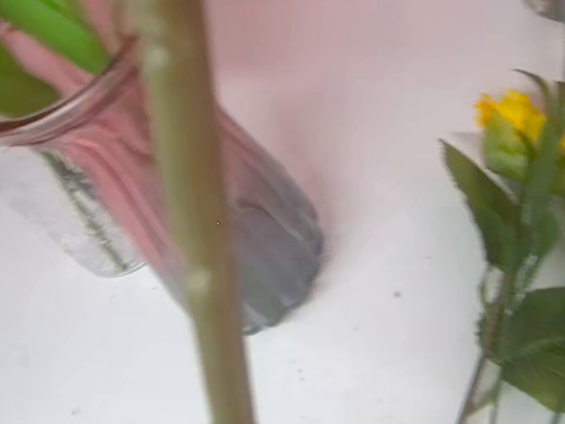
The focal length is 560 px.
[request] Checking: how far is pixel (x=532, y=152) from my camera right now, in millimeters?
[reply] 292 millimeters, roughly.
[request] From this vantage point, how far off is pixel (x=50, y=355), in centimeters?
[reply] I'd estimate 41.9 centimeters.
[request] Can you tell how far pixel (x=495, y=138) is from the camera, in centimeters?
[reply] The depth is 31.6 centimeters.
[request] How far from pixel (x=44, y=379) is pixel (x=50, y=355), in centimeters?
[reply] Approximately 1.6 centimeters.
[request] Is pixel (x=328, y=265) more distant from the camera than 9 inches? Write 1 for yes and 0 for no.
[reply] 1
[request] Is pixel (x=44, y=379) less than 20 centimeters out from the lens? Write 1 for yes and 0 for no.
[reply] 0
